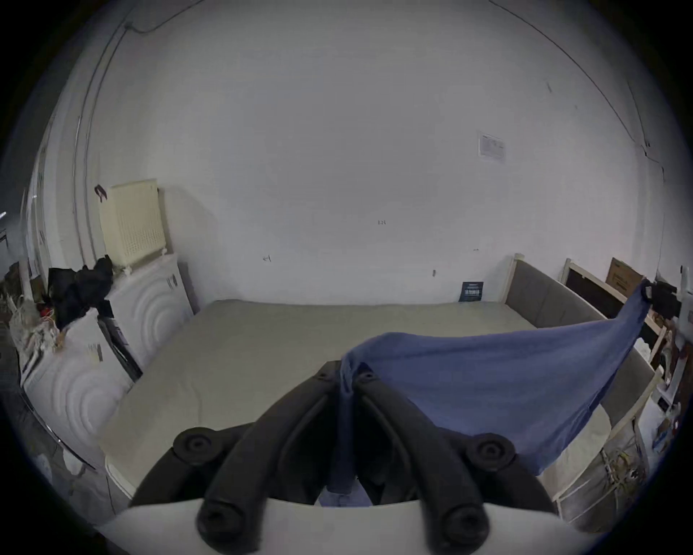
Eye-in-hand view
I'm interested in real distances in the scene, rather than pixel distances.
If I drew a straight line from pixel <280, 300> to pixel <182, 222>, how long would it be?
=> 836 millimetres
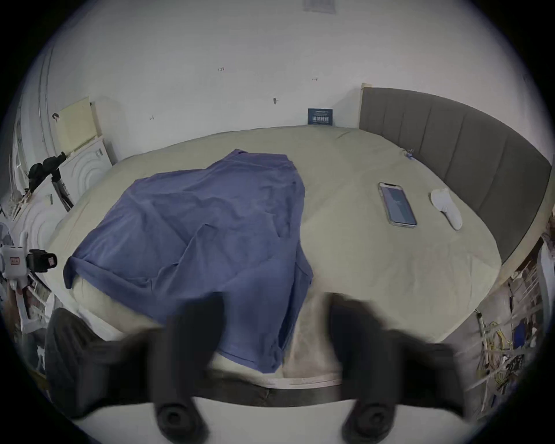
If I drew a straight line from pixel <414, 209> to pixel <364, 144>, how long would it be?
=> 395 millimetres
